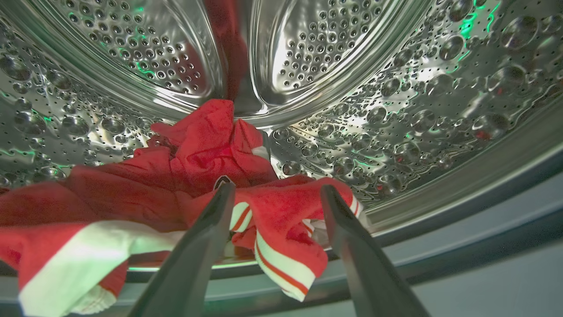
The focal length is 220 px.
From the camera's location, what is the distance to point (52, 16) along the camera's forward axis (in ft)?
0.742

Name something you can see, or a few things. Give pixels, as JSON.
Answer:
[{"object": "clothes", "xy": [176, 176]}]
